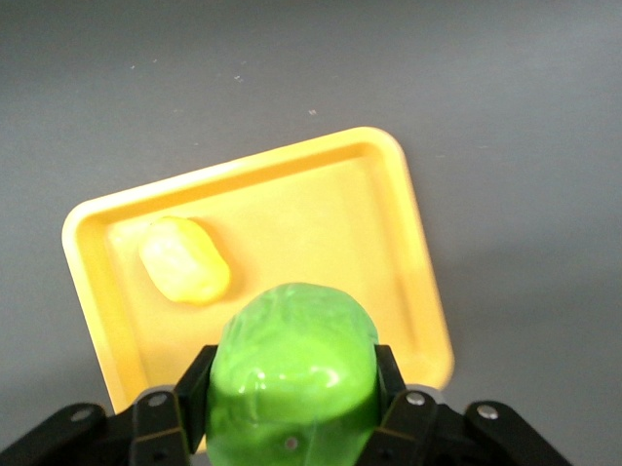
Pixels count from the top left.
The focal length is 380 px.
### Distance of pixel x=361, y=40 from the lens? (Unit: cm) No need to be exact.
36cm

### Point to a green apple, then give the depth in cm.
x=291, y=375, 11cm

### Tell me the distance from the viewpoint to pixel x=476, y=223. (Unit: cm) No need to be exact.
37cm

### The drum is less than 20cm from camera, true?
I can't spot any drum.

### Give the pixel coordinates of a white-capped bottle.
I can't tell, because I don't see any white-capped bottle.

